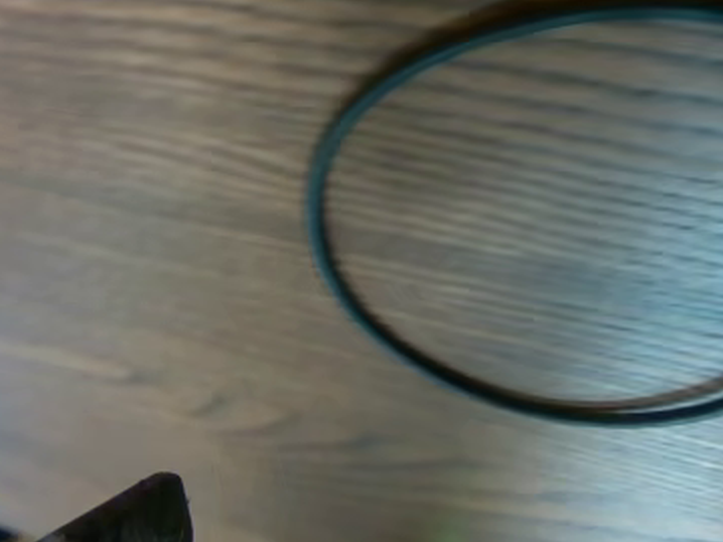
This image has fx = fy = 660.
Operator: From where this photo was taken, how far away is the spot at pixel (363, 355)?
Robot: I'd estimate 19.9 cm.
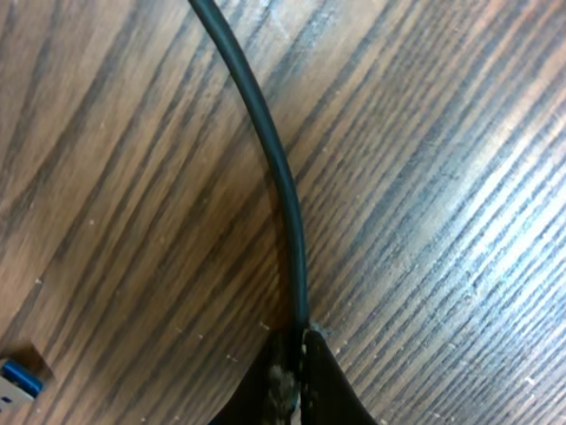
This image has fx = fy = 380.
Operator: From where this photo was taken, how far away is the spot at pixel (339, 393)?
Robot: I'd estimate 6.2 cm.
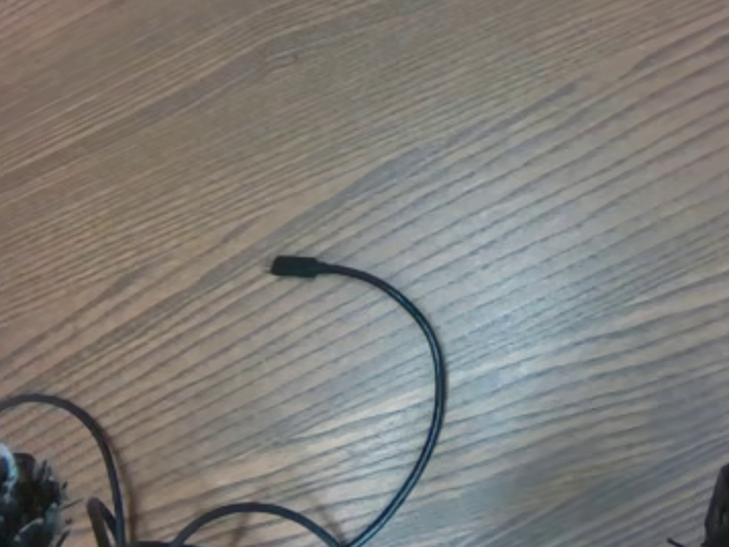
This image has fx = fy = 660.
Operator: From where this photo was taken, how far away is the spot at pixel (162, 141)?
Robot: I'd estimate 39.6 cm.
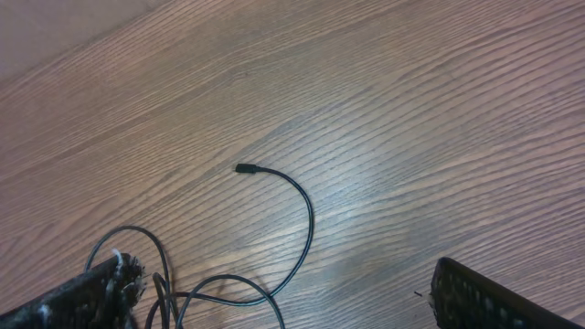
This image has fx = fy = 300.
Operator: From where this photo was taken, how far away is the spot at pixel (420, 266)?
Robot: I'd estimate 30.3 cm.
